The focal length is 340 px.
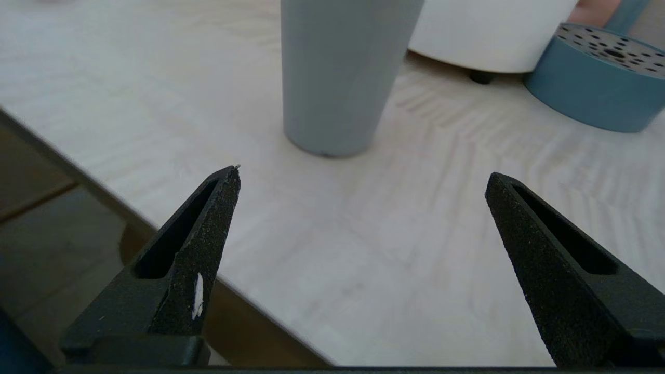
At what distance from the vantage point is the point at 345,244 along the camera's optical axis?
0.173 metres

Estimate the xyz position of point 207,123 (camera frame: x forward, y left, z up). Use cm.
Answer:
(23.3, 8.5, 4.6)

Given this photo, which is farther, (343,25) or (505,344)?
(343,25)

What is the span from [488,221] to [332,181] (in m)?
0.095

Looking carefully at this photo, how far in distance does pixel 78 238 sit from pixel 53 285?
0.160m

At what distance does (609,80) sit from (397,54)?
0.219 meters

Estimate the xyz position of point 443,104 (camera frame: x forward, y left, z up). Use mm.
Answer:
(303, -98, 77)

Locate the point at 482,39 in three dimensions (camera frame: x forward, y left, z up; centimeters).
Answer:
(31.1, -13.7, 13.9)

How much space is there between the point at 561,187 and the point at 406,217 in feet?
0.411

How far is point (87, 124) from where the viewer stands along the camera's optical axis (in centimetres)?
21.4

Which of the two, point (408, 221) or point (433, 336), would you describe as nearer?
point (433, 336)

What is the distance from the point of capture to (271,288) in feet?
0.492

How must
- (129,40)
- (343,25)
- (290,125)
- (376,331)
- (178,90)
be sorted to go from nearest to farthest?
(376,331) < (343,25) < (290,125) < (178,90) < (129,40)

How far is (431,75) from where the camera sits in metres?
0.346

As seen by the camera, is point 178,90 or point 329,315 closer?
point 329,315

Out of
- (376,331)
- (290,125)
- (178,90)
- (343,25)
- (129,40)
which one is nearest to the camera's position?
(376,331)

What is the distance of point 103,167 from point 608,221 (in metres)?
0.306

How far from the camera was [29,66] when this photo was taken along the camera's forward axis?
0.253 m

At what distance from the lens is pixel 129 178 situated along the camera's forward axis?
0.187 meters

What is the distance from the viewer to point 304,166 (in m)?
0.214

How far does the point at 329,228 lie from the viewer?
0.590 feet

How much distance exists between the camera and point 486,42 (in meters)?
0.312

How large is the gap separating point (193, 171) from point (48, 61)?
0.176 metres
